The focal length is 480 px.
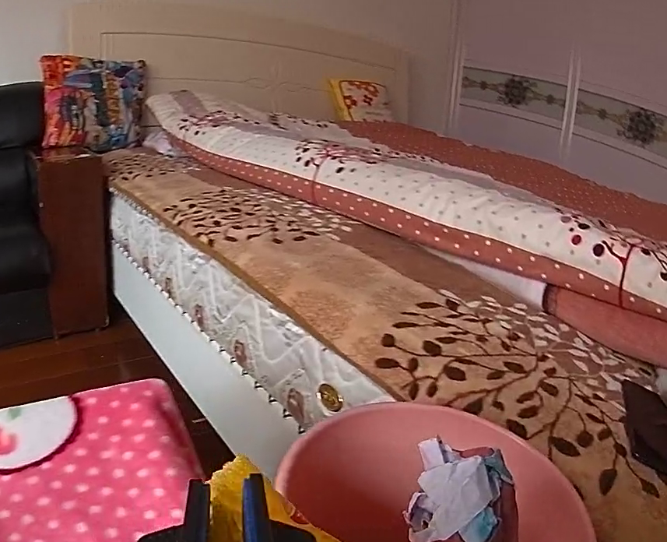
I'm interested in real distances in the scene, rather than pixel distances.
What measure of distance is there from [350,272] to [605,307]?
356 millimetres

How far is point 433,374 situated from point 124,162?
1.265 metres

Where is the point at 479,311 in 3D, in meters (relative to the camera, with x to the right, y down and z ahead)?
(0.183, 0.043, 0.582)

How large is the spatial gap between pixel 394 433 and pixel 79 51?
1.783 m

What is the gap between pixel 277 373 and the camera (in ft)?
2.225

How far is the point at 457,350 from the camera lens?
504 mm

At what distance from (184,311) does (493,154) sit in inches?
53.89

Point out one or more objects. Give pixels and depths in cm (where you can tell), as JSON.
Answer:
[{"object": "wrapper", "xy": [465, 518], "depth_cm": 14.7}, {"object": "pink dotted blanket", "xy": [36, 492], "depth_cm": 24.1}, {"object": "bed", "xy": [378, 290], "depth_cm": 62.4}, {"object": "yellow foam fruit net", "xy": [228, 517]}, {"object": "black phone", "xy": [655, 428]}]

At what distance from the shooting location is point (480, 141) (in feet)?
9.630

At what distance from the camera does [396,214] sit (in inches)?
31.60

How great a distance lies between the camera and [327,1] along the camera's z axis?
2190 mm

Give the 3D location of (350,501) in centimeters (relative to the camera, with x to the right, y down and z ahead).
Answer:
(1.9, 17.8, 34.8)

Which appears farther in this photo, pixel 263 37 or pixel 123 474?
pixel 263 37

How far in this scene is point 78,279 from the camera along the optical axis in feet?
4.038

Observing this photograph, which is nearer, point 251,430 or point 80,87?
point 251,430

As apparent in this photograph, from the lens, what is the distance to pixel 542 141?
2.595 meters

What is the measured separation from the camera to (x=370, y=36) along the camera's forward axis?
2413mm

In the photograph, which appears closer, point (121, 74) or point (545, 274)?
point (545, 274)
